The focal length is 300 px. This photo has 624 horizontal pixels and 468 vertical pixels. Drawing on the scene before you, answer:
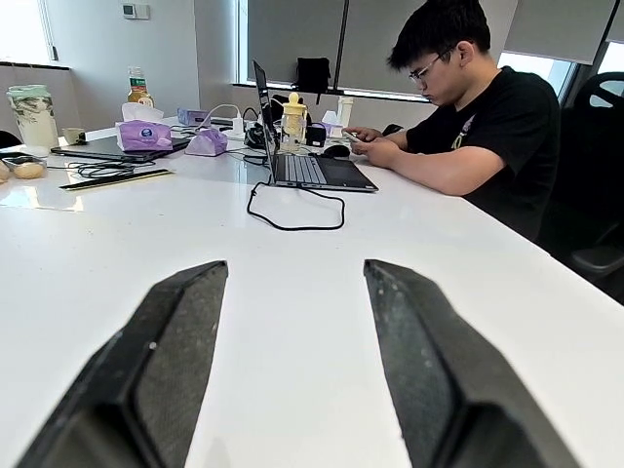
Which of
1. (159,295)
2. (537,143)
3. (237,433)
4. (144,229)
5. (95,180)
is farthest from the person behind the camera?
(537,143)

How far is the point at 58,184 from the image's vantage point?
1.778ft

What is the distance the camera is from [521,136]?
68.2 centimetres

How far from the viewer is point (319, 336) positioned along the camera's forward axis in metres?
0.265

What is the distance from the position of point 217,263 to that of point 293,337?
0.182m

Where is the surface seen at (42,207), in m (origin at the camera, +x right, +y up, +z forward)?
(-0.399, 0.066, 0.449)

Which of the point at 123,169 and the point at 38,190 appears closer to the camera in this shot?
the point at 38,190

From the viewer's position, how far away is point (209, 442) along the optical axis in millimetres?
179

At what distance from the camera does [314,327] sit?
0.905ft

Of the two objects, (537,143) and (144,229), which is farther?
(537,143)

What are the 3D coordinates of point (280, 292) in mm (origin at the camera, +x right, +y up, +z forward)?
(-27, -45, 318)

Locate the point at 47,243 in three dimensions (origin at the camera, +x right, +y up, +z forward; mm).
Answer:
(-313, 9, 359)

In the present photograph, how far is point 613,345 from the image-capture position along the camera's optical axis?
0.946 ft

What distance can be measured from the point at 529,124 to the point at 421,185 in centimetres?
26.3

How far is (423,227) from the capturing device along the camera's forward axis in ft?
1.703

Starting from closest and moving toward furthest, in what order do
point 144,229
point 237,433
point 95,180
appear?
point 237,433 → point 144,229 → point 95,180

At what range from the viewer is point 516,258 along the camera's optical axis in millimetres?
442

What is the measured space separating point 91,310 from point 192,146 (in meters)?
0.702

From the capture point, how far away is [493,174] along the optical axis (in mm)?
689

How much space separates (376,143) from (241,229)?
2.109ft

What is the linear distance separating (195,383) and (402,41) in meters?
0.997

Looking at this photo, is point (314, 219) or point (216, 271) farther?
point (314, 219)
